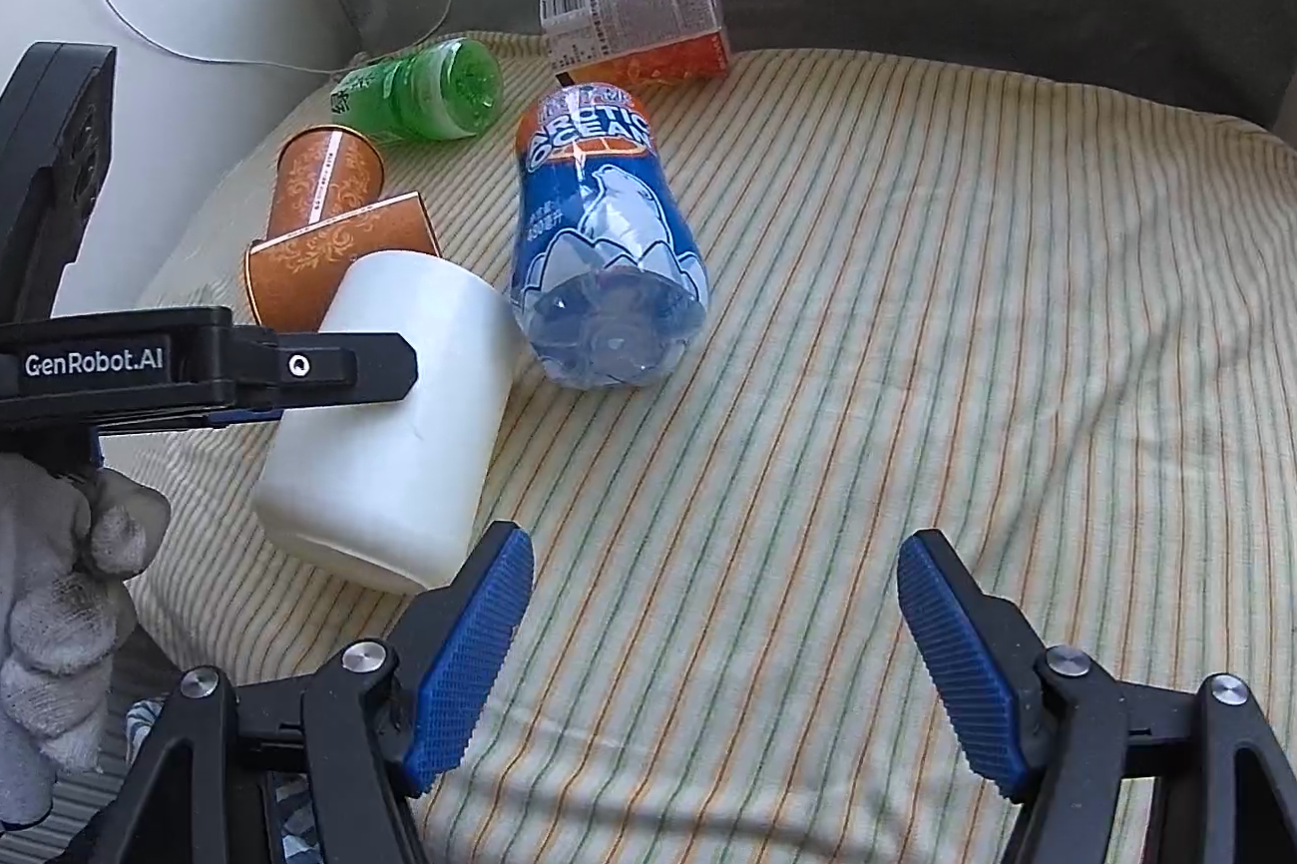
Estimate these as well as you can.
- In this image, is the blue bottle located at x=608, y=274 narrower than 3 cm?
(A) No (B) Yes
- (A)
- Between the blue bottle located at x=608, y=274 and the white cup located at x=369, y=491, which is at greater depth?
(A) the blue bottle (B) the white cup
- (A)
